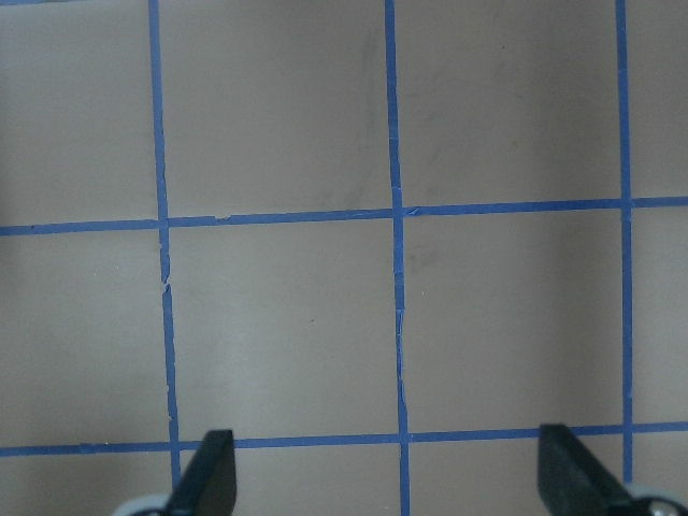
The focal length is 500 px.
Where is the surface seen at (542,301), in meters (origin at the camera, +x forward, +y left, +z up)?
(0.522, -0.206, -0.044)

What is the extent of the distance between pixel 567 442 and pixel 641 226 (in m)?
0.465

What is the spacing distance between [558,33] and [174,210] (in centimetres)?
43.3

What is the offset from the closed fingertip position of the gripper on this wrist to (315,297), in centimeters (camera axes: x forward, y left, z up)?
(36.3, 4.4, 1.8)

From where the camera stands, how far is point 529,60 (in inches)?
20.02

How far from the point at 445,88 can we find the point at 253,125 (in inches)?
7.90

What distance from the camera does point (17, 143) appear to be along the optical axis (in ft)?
1.696

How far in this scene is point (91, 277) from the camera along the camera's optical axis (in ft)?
1.716

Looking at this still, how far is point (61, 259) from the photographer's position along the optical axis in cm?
52.2

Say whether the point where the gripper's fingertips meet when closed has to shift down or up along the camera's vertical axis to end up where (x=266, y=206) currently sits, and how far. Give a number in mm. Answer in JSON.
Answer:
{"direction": "up", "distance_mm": 112}

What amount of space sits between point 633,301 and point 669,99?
0.691 ft

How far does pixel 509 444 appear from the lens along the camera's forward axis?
1.739 ft

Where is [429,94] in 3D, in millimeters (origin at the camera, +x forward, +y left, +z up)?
(511, -86, 170)

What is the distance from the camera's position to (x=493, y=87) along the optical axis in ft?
1.674

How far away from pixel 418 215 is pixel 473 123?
0.110m

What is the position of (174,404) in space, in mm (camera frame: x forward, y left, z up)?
(530, 181, -154)

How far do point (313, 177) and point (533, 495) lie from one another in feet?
1.347

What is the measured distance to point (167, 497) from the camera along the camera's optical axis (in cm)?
53.5

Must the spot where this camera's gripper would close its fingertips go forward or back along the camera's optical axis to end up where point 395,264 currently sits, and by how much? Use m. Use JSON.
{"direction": "forward", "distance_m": 0.361}

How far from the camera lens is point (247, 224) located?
520mm

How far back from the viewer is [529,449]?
53.0cm

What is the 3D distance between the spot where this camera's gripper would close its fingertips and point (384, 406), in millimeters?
383
